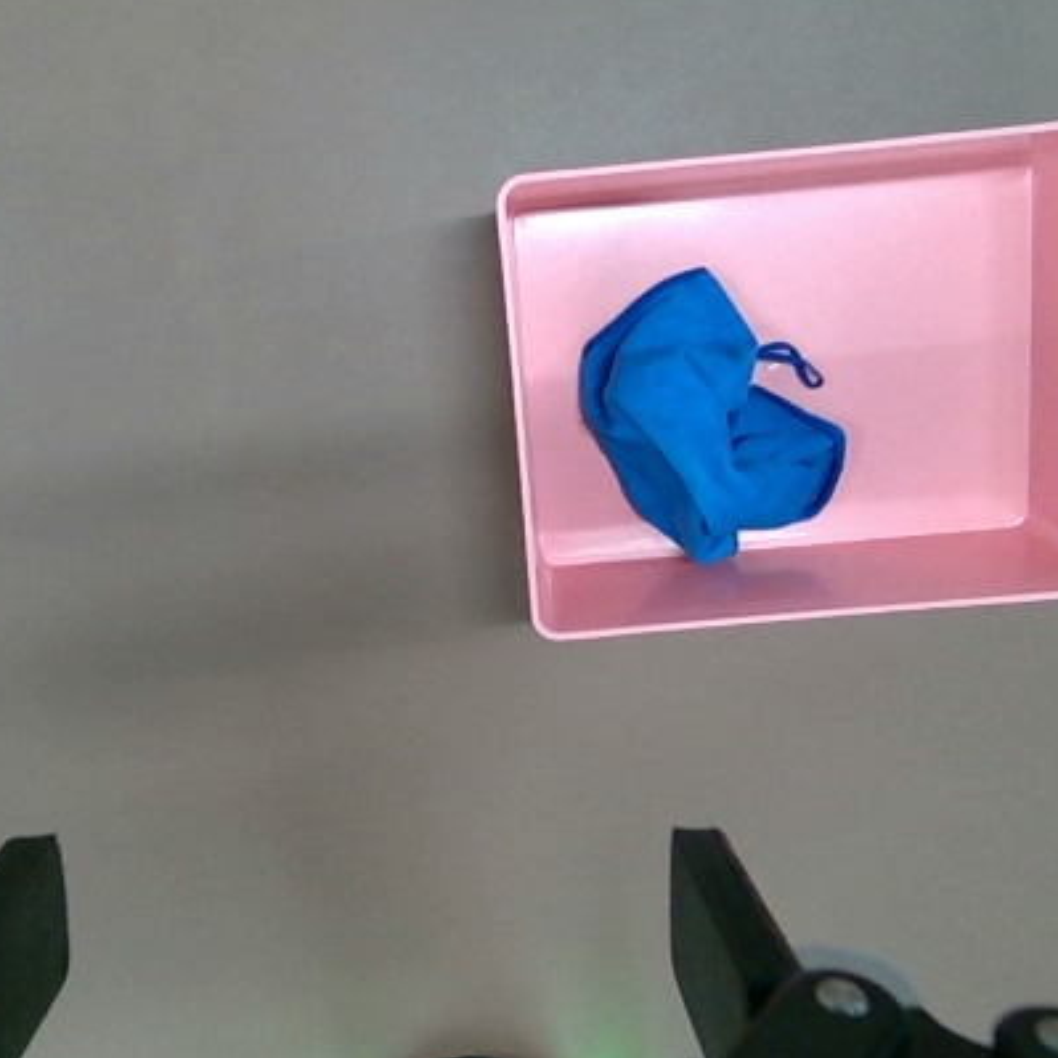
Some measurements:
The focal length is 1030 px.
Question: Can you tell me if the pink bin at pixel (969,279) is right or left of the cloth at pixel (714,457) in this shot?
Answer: right

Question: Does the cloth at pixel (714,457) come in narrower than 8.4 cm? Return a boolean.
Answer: False

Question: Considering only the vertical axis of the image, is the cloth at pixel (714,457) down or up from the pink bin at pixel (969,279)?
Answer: down

